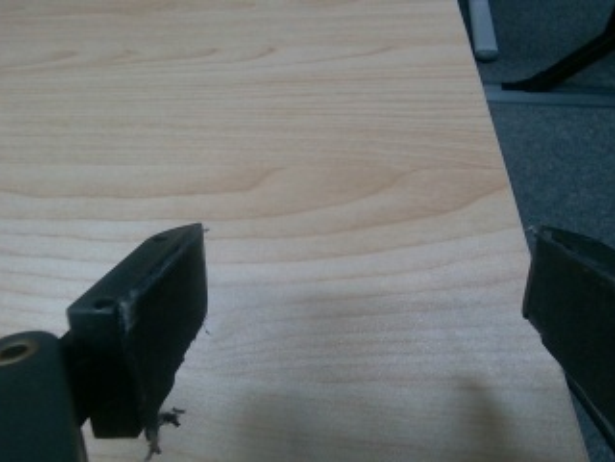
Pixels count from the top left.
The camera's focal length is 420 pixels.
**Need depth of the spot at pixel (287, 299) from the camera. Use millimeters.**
136 mm.

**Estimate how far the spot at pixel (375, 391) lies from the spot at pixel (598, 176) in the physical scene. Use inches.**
42.6 in.

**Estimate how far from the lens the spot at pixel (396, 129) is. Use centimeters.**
18.4 cm.

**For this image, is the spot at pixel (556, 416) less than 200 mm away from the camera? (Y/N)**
Y.

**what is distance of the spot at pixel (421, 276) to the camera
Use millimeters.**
137 mm.

